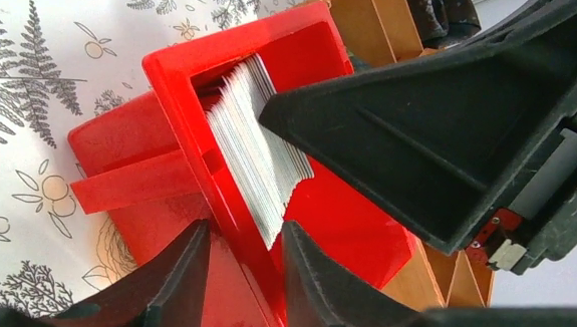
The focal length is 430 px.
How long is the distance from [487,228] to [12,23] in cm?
18.8

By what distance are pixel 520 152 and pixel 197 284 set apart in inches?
3.91

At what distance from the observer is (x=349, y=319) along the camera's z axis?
6.8cm

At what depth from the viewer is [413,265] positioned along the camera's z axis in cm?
33.8

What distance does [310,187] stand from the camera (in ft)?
0.804

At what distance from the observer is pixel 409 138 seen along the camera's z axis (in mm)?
146

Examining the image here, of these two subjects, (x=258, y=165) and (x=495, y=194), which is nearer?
(x=495, y=194)

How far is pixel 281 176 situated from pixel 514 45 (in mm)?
88

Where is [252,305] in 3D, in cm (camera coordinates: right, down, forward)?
(-1.3, 4.9, 14.8)

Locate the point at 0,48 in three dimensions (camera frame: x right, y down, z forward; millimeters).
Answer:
(-110, -44, 155)

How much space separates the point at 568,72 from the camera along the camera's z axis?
128 millimetres

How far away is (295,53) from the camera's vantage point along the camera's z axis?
0.709ft

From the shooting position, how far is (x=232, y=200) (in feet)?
0.435

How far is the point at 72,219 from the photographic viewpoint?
0.166 m

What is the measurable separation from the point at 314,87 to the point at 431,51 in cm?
31.2

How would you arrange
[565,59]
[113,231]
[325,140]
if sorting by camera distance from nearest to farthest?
[565,59]
[325,140]
[113,231]

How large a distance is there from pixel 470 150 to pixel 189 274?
0.100 m

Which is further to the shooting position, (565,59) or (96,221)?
(96,221)

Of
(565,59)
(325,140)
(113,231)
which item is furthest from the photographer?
(113,231)

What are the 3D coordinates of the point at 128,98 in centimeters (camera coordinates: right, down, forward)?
(-7.6, -3.1, 19.9)

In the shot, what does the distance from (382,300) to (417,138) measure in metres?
0.078

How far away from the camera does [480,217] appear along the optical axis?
13.8 centimetres
